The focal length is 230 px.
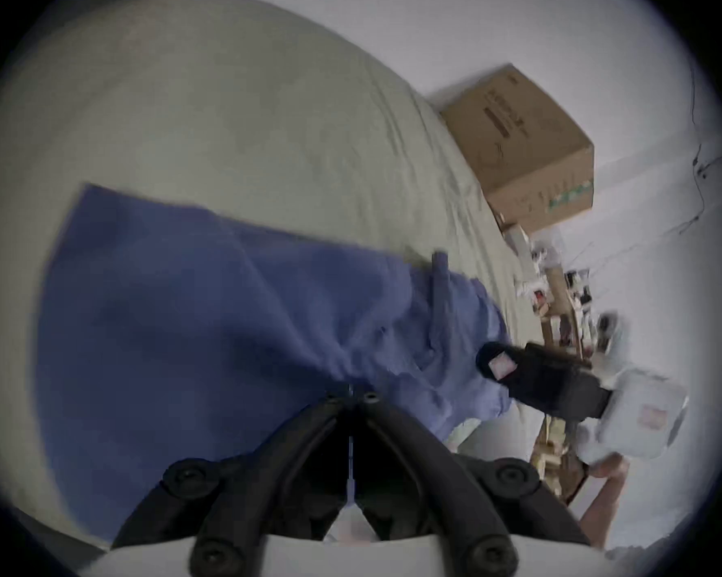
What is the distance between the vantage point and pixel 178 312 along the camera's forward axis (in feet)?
0.283

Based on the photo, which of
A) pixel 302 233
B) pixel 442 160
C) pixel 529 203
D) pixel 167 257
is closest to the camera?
pixel 167 257

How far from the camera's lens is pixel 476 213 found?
49.7cm

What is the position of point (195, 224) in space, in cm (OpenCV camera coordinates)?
(-9.1, -3.6, 10.3)

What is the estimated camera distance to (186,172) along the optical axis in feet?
0.356

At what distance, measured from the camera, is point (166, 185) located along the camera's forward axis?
9.9 centimetres

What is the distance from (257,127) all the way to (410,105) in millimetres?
585

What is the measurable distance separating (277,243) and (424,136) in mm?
503

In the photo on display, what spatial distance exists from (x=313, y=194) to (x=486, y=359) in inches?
7.90

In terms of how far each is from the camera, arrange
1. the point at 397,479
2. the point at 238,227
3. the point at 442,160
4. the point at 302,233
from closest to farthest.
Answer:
1. the point at 397,479
2. the point at 238,227
3. the point at 302,233
4. the point at 442,160

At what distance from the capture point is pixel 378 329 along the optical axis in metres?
0.157

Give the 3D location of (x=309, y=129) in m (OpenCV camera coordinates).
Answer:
(-0.051, -0.164, 0.199)

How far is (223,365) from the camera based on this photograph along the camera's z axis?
98mm

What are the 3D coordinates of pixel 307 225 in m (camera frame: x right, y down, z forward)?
(-0.039, -0.046, 0.162)

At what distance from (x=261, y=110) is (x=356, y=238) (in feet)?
0.519

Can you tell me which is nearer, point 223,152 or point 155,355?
point 155,355

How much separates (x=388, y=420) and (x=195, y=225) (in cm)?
13.2

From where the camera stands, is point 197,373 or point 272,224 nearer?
point 197,373

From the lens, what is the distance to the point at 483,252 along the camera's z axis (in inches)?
16.51

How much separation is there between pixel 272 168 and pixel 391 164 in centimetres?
18.6

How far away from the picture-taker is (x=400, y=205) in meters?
0.258

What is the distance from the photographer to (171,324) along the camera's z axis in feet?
0.274
